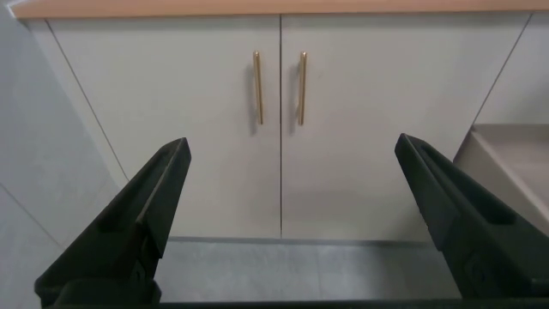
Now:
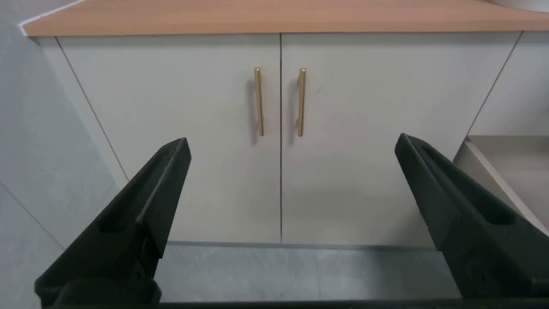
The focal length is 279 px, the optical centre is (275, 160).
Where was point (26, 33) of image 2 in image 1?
[14, 15]
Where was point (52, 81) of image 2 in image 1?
[43, 67]
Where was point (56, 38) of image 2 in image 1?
[46, 20]
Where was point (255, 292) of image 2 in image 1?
[254, 288]
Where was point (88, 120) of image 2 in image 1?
[82, 109]
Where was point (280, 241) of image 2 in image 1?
[280, 237]
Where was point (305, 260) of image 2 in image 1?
[306, 256]
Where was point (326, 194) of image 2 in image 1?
[327, 187]
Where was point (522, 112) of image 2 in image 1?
[531, 100]
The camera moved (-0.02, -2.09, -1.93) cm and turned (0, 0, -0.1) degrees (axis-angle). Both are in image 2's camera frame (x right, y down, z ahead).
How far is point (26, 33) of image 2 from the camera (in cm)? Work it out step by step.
Same point in image 1: (14, 15)
Lens distortion: too large to triangulate
Depth ≈ 46.3 cm
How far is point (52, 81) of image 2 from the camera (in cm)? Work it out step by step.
Same point in image 1: (43, 67)
Lens distortion: too large to triangulate
Depth ≈ 51.7 cm
